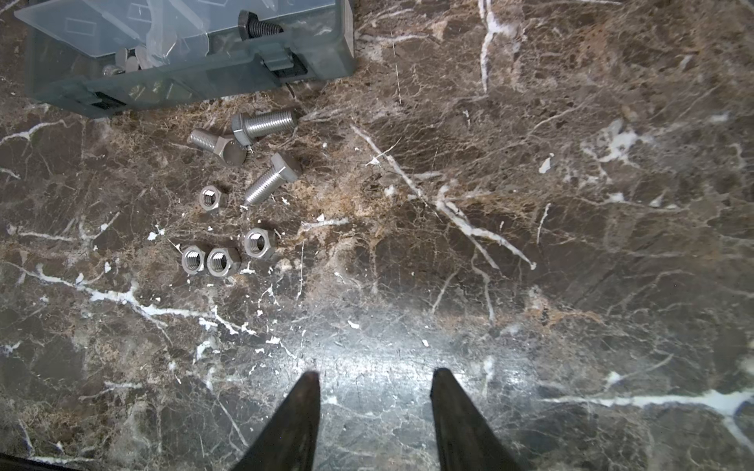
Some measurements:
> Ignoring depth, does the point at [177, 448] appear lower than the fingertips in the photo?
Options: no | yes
yes
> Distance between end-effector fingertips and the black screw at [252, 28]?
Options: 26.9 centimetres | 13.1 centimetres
26.9 centimetres
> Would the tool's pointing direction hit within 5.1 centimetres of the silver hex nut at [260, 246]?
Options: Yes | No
No
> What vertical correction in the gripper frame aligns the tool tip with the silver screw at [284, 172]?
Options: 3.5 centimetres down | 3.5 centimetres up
3.5 centimetres up
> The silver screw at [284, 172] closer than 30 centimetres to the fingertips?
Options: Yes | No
Yes
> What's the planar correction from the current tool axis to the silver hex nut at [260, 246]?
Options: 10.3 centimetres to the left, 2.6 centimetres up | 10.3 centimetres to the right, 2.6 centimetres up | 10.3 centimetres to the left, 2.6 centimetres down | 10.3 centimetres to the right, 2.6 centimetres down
10.3 centimetres to the left, 2.6 centimetres down
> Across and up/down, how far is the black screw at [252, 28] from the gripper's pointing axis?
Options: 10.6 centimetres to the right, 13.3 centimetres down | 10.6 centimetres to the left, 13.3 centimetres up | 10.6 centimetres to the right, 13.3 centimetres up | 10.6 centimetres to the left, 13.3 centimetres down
10.6 centimetres to the left, 13.3 centimetres up
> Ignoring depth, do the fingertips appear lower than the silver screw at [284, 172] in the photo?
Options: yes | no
yes
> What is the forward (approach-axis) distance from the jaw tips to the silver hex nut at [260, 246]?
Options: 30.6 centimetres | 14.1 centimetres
14.1 centimetres
